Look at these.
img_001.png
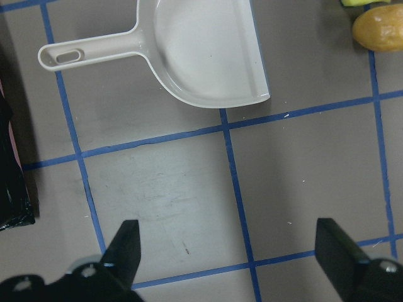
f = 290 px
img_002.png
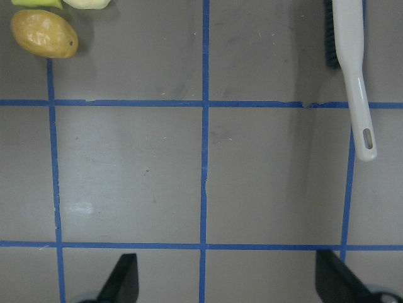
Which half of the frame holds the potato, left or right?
left
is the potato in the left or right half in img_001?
right
